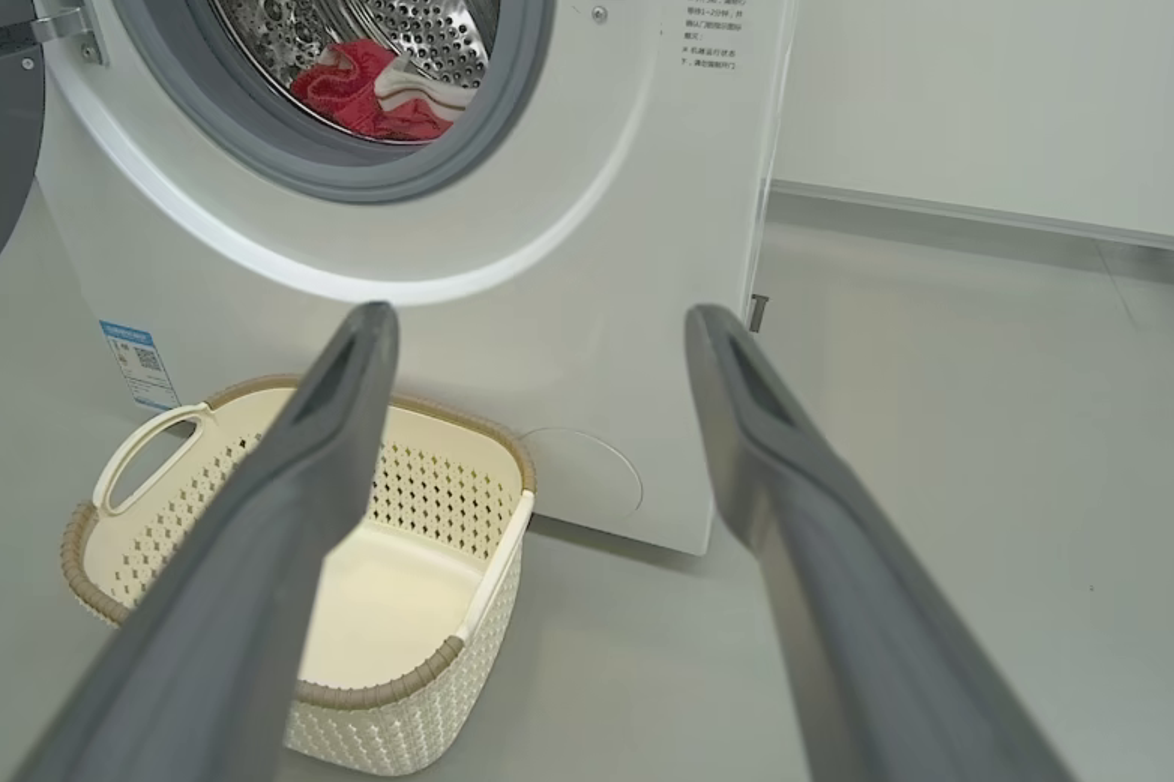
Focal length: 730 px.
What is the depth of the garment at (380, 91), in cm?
53.9
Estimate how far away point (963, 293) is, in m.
0.914
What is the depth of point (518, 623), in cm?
56.0
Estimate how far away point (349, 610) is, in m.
0.562
